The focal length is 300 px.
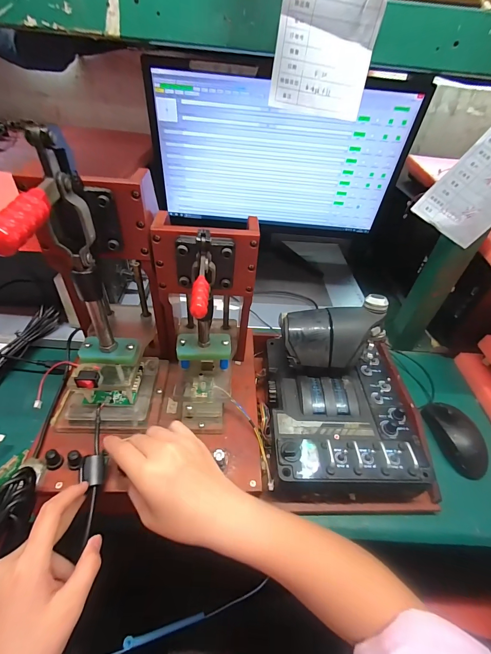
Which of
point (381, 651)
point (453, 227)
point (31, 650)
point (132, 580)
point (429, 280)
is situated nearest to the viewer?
point (31, 650)

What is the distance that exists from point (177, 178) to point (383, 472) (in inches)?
25.31

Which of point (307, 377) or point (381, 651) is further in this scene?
point (307, 377)

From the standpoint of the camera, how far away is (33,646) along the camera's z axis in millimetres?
204

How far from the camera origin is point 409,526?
38.1cm

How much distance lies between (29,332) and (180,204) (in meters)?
0.399

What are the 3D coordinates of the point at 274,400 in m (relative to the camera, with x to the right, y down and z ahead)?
(0.040, 0.102, 0.421)

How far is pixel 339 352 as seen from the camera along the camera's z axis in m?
0.419

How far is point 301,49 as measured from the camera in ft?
1.093

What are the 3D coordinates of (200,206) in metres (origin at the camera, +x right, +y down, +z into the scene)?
(-0.103, -0.275, 0.693)

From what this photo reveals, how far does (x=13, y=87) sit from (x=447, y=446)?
1.089 metres

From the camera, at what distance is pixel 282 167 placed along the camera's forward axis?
25.24 inches

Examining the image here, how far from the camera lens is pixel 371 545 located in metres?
0.677

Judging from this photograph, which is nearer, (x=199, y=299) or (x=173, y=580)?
(x=199, y=299)

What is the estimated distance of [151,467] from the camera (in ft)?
0.837

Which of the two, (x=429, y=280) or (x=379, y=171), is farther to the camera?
(x=379, y=171)

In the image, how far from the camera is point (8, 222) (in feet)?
0.592

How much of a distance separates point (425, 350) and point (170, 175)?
63.2 centimetres

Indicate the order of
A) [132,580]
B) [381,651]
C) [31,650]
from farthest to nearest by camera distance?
[132,580]
[381,651]
[31,650]

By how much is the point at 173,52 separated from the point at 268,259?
1.358 ft

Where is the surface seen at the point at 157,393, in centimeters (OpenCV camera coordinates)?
(-11.1, 8.5, 38.5)

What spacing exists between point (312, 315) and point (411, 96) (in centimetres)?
44.0

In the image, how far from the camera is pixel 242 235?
30.2 cm
